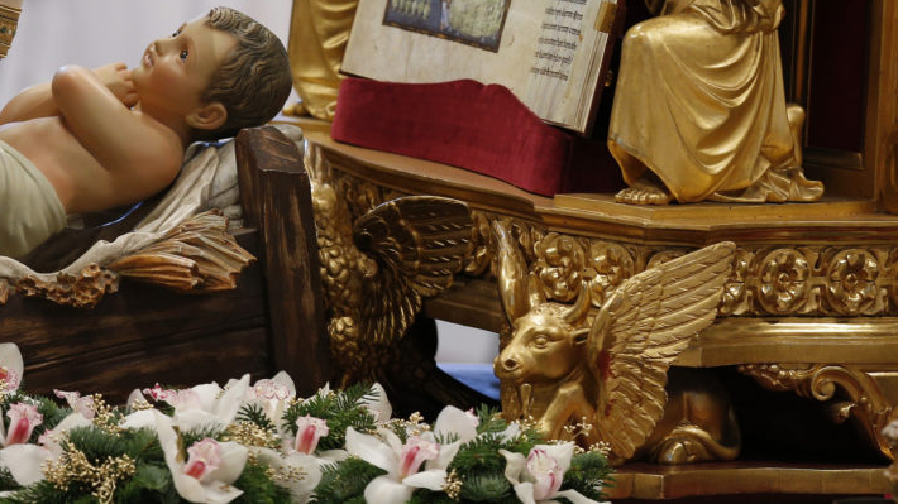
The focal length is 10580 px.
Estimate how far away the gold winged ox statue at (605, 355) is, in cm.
1072.2
